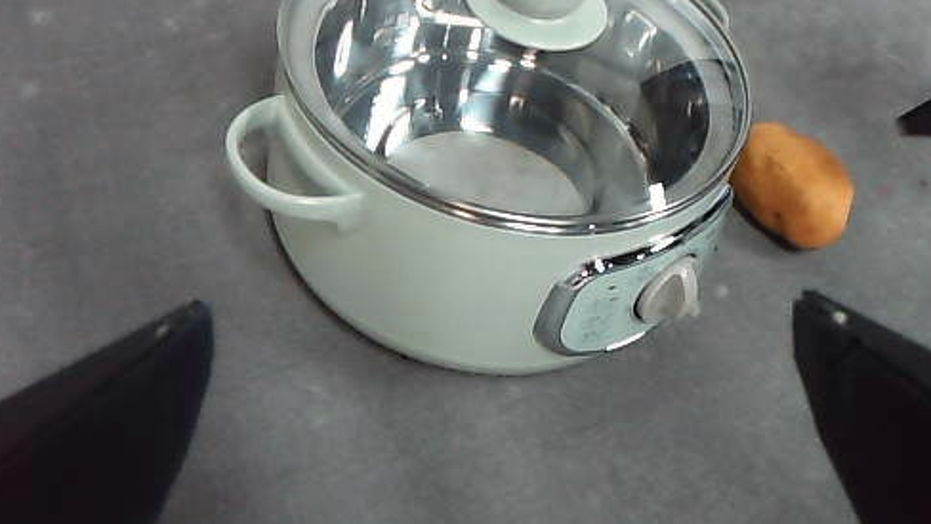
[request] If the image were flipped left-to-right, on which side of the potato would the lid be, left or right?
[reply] Right
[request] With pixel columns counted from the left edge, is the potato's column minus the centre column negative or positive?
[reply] Positive
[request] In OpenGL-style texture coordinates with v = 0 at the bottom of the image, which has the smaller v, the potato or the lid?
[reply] The potato
